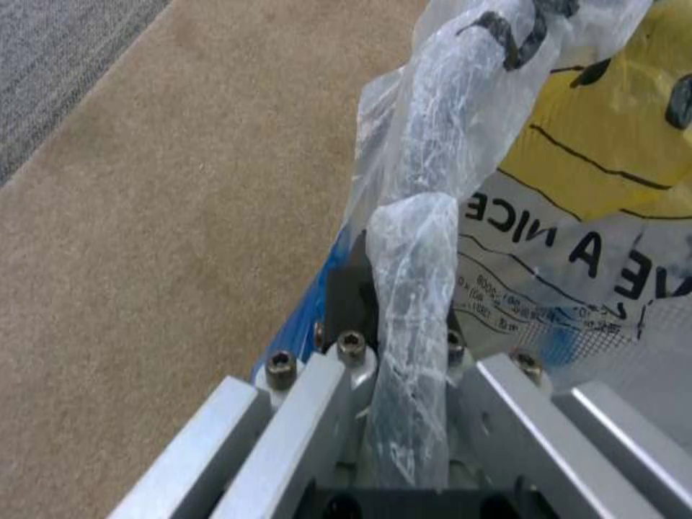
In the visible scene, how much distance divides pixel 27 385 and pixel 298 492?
1.199 ft

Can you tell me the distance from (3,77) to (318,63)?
365 mm

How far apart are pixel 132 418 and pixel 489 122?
0.34 metres

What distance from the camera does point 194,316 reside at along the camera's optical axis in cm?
34.0

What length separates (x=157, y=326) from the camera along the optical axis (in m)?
0.33

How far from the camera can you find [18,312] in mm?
322

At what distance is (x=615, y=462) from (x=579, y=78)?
0.12 meters

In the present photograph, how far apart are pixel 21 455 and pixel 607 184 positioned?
1.434 feet

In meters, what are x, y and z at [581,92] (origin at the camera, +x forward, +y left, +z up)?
(0.141, -0.094, 0.051)

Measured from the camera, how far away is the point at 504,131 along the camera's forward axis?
0.320 feet

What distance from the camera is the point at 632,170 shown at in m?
0.15

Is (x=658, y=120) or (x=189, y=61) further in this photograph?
(x=189, y=61)

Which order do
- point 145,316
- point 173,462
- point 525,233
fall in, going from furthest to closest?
1. point 145,316
2. point 525,233
3. point 173,462

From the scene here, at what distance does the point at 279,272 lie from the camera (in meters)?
0.36

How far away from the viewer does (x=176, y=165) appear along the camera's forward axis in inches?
15.19

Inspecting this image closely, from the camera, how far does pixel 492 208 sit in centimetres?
19.6

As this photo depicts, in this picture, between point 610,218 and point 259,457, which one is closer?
point 259,457

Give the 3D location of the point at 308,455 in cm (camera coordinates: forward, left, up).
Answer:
(7.0, 0.8, -2.9)

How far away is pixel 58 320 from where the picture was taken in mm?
324

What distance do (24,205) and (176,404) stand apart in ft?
0.74

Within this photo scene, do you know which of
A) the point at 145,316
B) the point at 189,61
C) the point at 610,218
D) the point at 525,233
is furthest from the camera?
the point at 189,61

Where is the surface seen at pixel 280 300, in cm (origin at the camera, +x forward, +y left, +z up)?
(35.4, 6.8, -3.0)

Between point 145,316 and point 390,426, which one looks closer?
point 390,426
